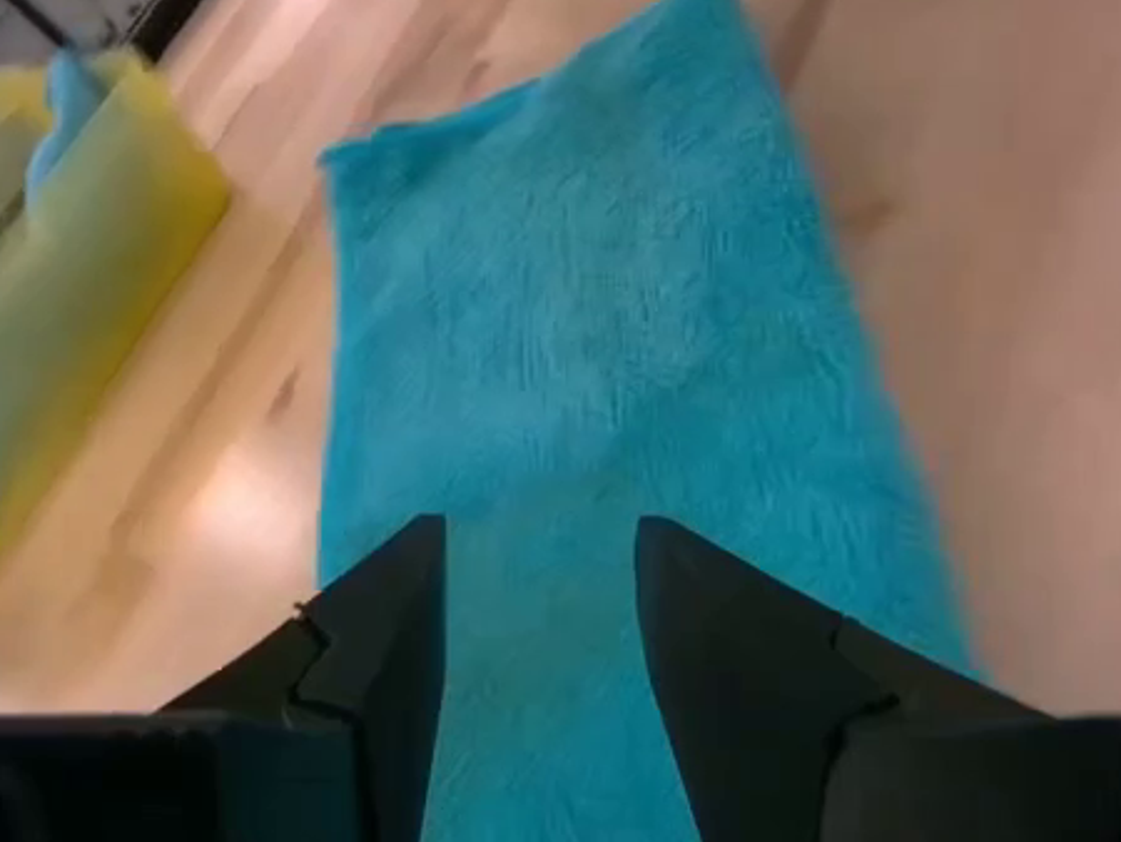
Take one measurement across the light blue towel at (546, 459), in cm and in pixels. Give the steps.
Actual span ≈ 14.5 cm
Edge pixels: (322, 541), (865, 344)
Span in the image = √((865 − 322)² + (541 − 344)²) = 578 px
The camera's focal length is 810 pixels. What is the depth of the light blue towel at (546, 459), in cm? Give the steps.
Depth = focal length × actual span / span in the image = 810 × 14.5 / 578 = 20.3 cm
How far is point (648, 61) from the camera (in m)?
0.241
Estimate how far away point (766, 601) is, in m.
0.078
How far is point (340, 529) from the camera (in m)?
0.224
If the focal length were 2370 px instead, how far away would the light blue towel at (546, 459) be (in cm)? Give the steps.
Depth = focal length × actual span / span in the image = 2370 × 14.5 / 578 = 59.5 cm
